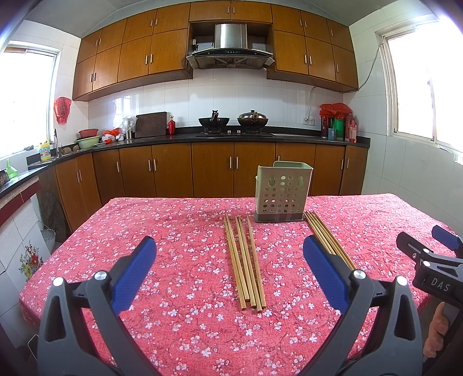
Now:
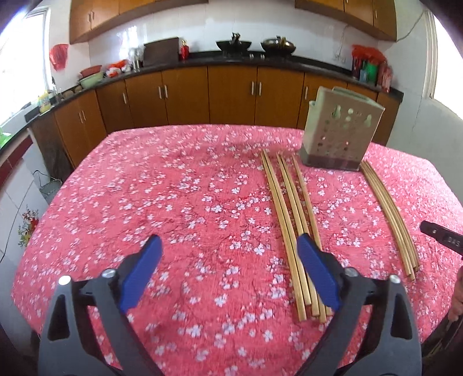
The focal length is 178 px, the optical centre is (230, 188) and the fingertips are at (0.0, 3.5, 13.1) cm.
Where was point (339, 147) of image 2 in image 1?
[281, 205]
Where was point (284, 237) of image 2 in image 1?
[233, 265]
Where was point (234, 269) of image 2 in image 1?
[199, 281]
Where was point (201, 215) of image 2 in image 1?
[181, 253]
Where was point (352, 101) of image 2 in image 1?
[283, 170]
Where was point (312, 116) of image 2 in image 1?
[257, 186]
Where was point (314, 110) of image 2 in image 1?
[258, 182]
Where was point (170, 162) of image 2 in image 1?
[161, 223]
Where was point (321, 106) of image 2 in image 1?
[260, 178]
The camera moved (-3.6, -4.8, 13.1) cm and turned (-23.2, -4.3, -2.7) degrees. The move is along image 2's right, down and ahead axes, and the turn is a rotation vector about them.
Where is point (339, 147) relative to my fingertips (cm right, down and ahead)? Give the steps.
In image 1: (281, 205)
Lens distortion: too large to triangulate
Depth by eye ≈ 26.6 cm
Right of the camera ≈ 19.3 cm
Down from the camera ≈ -7.4 cm
From the fingertips = (right, down, depth) - fingertips = (19.3, -7.4, 26.6) - (0.0, 3.5, 13.1) = (19.3, -10.9, 13.5) cm
Between the fingers? no
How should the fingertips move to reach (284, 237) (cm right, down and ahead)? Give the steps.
In image 1: (233, 265)
Lens distortion: too large to triangulate
Depth by eye ≈ 19.0 cm
Right of the camera ≈ 6.1 cm
Down from the camera ≈ 5.6 cm
From the fingertips = (right, down, depth) - fingertips = (6.1, 5.6, 19.0) - (0.0, 3.5, 13.1) = (6.1, 2.1, 5.9) cm
Between the fingers? no
